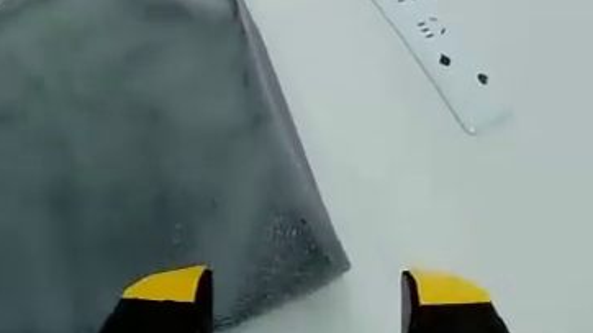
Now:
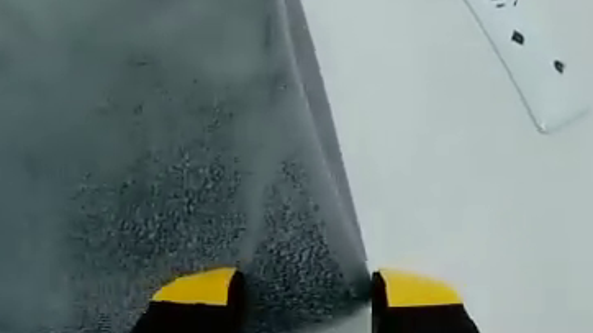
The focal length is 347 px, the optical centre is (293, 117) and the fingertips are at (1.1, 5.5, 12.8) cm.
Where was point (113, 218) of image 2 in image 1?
[121, 245]
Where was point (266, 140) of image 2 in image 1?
[252, 172]
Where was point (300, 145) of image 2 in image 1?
[279, 169]
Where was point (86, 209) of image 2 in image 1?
[93, 238]
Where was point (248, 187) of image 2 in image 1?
[239, 212]
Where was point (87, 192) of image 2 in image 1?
[94, 224]
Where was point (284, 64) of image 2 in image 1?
[263, 110]
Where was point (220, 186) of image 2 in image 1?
[215, 212]
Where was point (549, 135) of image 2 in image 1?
[478, 136]
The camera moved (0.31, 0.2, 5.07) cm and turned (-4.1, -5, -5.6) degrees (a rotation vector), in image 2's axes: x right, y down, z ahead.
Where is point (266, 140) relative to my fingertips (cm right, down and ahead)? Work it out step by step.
Same point in image 1: (252, 172)
Lens distortion: small
Corrected for the turn = (252, 172) rotated by (4.1, 5, 5.6) degrees = (279, 144)
Disparity in x = 279 - 266 = 13 px
Pixels from centre = 279 - 293 = -14 px
Depth = (focal length * move right - pixels from centre * move ahead) / disparity = (347 * 0.31 - (-14) * 5.07) / 13 = (107.57 - (-70.98)) / 13 = 178.55 / 13 = 13.7 cm
Right of the camera = (x - centre x) * depth / focal length = (266 - 293) * 13.7 / 347 = -1.1 cm
Down from the camera = (y - centre y) * depth / focal length = (140 - 117) * 13.7 / 347 = 0.9 cm
From the fingertips = (right, down, depth) - fingertips = (-1.1, 0.9, 13.7) - (1.1, 5.5, 12.8) = (-2.2, -4.6, 0.9) cm
Between the fingers? no
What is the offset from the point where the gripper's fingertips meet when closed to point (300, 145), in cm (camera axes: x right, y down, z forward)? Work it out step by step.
Same point in image 1: (279, 169)
Lens distortion: small
Corrected for the turn = (279, 169) rotated by (4.1, 5, 5.6) degrees = (305, 144)
Disparity in x = 305 - 300 = 5 px, too small to triangulate
Estimated depth ~ 14.6 cm
Right of the camera = (x - centre x) * depth / focal length = (300 - 293) * 14.6 / 347 = 0.3 cm
Down from the camera = (y - centre y) * depth / focal length = (145 - 117) * 14.6 / 347 = 1.2 cm
From the fingertips = (right, down, depth) - fingertips = (0.3, 1.2, 14.6) - (1.1, 5.5, 12.8) = (-0.8, -4.3, 1.8) cm
Between the fingers? no
